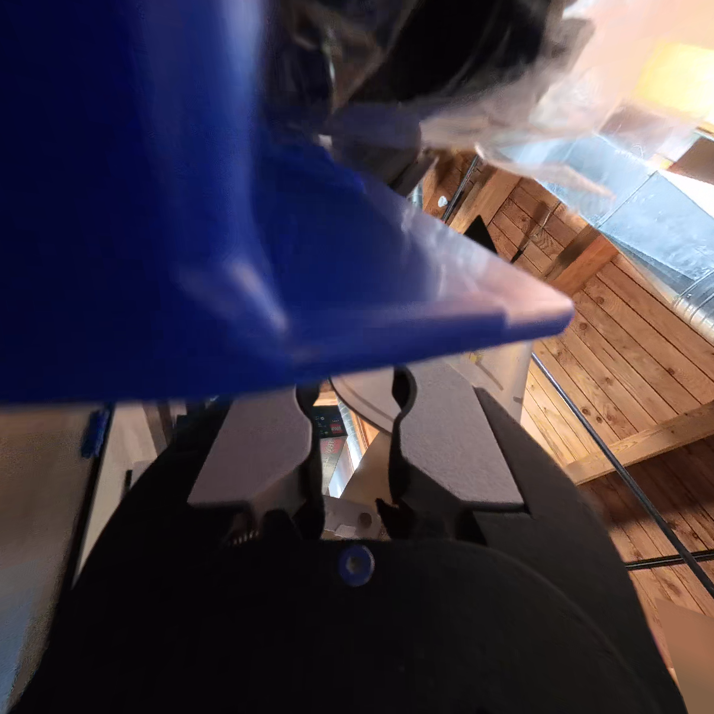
| the blurred blue box at 162,216 distance from viewpoint | 24 mm |
| Euclidean pixel 356,537–the blurred blue box at 162,216 | 220 mm |
| pixel 591,319 camera distance | 2405 mm |
| lens-to-pixel 540,478 distance | 67 mm |
